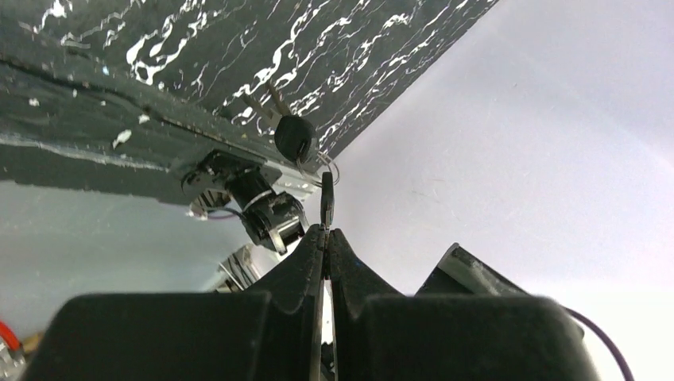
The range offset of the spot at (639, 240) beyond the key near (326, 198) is 45.1 cm.
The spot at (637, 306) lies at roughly 60.2 cm from the camera.
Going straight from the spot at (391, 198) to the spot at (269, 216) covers 34.5 cm.
